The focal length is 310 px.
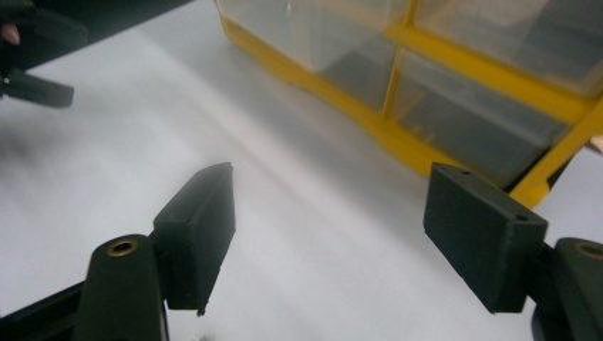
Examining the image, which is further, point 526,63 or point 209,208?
point 526,63

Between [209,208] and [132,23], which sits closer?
[209,208]

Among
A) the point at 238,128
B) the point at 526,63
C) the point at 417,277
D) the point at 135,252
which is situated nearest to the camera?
the point at 135,252

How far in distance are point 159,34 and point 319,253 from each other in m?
0.39

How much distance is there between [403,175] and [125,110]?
0.31 m

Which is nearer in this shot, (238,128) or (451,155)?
(451,155)

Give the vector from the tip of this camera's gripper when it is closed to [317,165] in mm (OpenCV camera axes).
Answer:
(8, -11, 189)

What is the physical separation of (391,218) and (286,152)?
4.69 inches

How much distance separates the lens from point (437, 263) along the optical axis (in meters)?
0.24

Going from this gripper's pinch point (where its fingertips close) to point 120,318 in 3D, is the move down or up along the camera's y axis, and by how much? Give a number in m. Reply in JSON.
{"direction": "down", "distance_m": 0.017}

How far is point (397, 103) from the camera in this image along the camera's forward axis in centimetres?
27.2

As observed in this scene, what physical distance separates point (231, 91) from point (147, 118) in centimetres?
9.9

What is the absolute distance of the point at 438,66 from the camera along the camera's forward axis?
0.21 metres

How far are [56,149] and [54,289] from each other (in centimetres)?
15.6

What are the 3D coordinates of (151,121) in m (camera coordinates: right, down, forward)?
(-0.167, -0.054, 0.345)

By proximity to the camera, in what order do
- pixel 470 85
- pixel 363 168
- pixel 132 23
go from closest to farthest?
pixel 470 85
pixel 363 168
pixel 132 23

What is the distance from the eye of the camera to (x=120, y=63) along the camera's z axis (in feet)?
1.34

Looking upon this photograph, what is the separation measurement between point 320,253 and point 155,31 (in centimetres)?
40.4

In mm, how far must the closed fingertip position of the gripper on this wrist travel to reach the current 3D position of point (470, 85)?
150

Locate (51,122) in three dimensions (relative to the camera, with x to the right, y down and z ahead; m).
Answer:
(-0.282, -0.054, 0.348)

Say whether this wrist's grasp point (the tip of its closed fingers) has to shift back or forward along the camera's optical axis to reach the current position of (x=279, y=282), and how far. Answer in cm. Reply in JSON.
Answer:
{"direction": "forward", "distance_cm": 12.7}

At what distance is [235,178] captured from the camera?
0.30m

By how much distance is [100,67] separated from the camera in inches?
15.86

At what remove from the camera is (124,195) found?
0.29m

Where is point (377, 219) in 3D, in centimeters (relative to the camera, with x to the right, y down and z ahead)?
(6.6, 4.3, 26.6)

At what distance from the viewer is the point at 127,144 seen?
1.072ft

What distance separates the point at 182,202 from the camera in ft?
0.24
